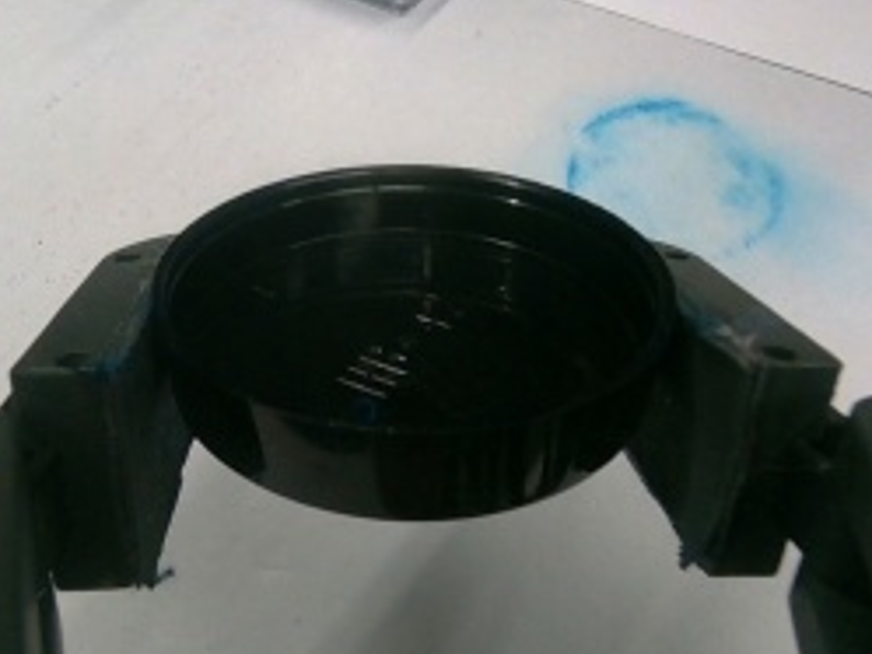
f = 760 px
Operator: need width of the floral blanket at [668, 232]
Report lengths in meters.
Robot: I'd need a view that shows the floral blanket, and this one doesn't.
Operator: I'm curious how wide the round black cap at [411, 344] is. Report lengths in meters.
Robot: The width of the round black cap at [411, 344] is 0.056 meters.
